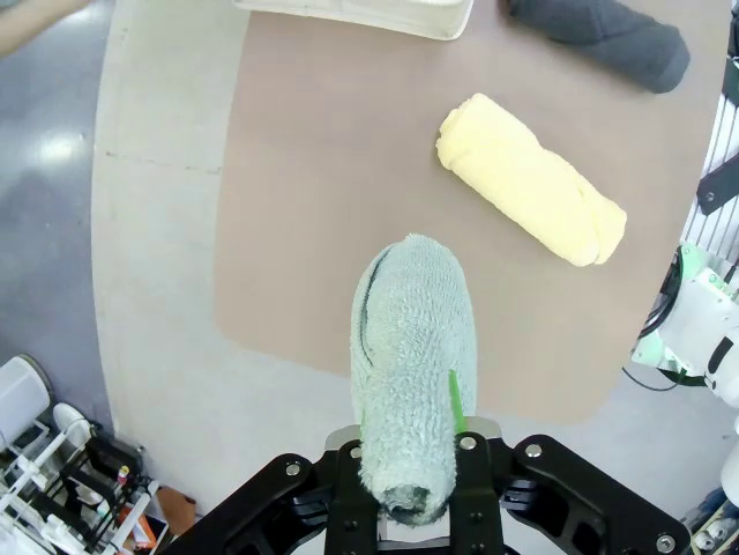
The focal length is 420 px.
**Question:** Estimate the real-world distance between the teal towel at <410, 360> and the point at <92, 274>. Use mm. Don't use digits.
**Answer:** Two thousand four millimetres

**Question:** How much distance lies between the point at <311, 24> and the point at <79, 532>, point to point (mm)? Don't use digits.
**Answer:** Two thousand three hundred seventy-eight millimetres

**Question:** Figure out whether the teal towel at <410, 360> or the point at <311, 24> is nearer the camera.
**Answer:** The teal towel at <410, 360>

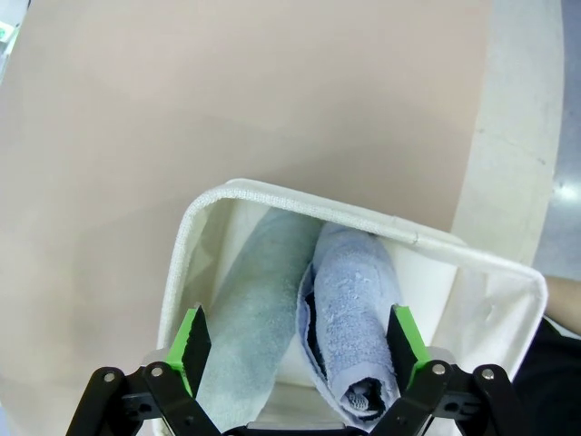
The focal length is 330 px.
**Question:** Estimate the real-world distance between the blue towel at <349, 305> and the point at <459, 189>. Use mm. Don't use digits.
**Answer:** Two hundred fifty-two millimetres

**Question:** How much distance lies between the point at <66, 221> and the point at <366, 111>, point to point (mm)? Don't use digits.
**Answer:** Three hundred forty-eight millimetres

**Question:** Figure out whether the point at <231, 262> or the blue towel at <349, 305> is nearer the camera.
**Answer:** The blue towel at <349, 305>

